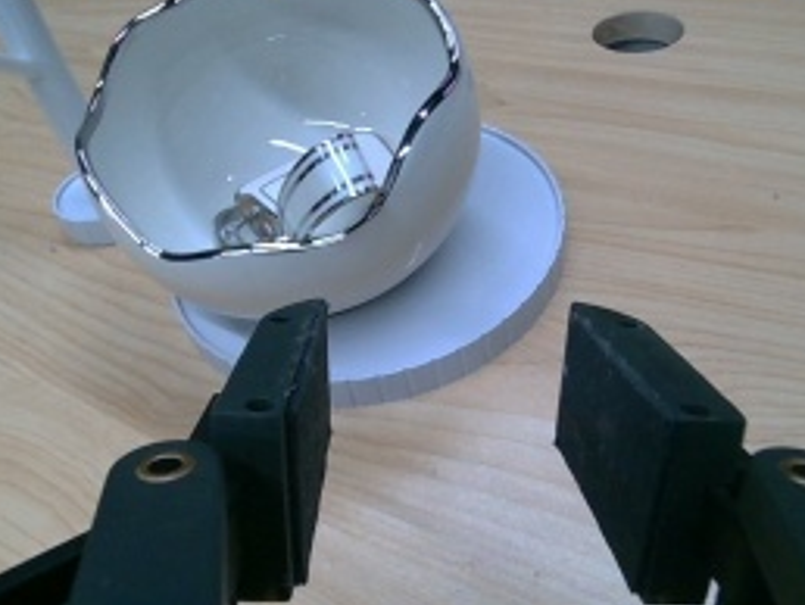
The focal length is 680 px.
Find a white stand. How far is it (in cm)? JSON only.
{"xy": [32, 60], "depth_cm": 28.4}
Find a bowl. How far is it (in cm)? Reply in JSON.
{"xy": [279, 135], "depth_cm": 28.0}
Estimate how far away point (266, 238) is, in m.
0.260
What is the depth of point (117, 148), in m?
0.245
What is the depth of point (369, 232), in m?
0.199
